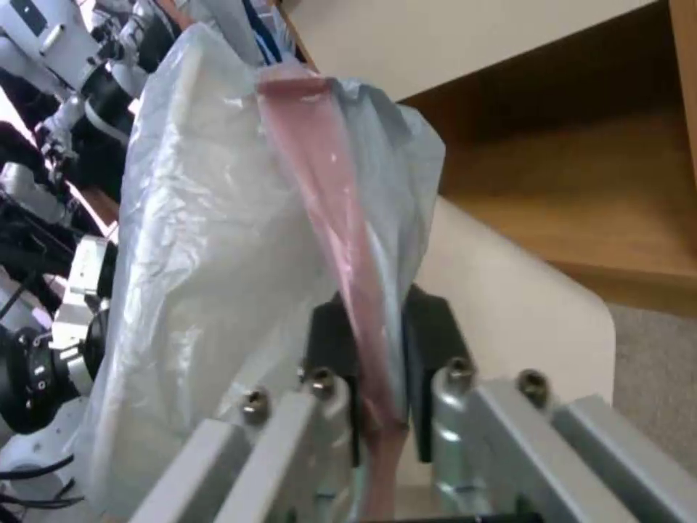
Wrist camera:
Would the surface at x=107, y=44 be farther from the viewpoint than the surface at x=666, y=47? Yes
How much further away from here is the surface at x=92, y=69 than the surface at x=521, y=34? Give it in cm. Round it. Roughly 128 cm
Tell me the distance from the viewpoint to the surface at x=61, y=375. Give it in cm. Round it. Roughly 27 cm
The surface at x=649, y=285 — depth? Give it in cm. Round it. Roughly 39 cm
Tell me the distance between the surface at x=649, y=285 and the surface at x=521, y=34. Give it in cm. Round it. Roughly 26 cm
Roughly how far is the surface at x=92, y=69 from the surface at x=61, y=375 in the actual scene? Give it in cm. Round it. Roughly 179 cm
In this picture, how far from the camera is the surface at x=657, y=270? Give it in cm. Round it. Roughly 36 cm
